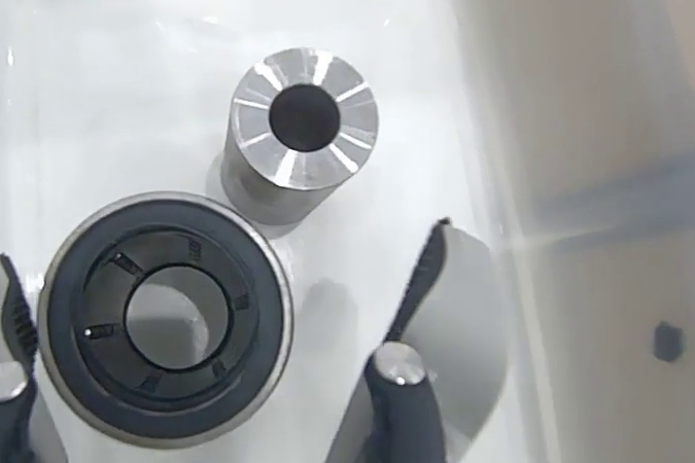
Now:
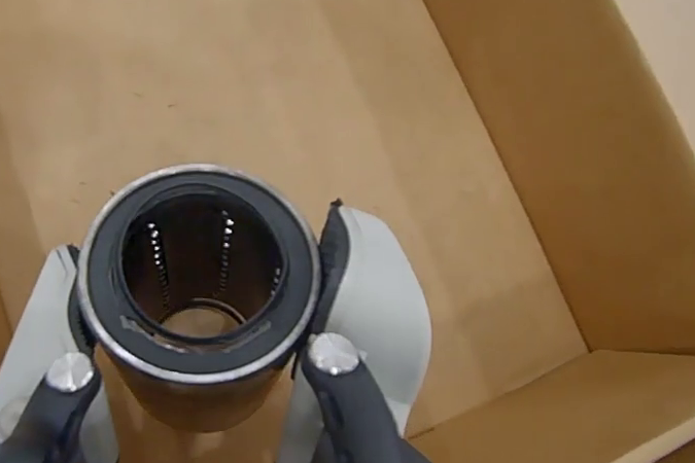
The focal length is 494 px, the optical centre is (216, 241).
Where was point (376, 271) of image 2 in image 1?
moved
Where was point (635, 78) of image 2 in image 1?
out of view
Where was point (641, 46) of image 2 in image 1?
out of view
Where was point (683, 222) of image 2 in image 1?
out of view
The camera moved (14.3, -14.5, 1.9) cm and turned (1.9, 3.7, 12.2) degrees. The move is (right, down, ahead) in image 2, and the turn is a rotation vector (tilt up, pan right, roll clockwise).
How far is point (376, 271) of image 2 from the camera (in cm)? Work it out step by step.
Same point in image 1: it moved, so can't triangulate
Depth ≈ 10.2 cm
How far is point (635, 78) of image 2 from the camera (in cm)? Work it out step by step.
Same point in image 1: out of view, so can't triangulate
Depth ≈ 13.5 cm
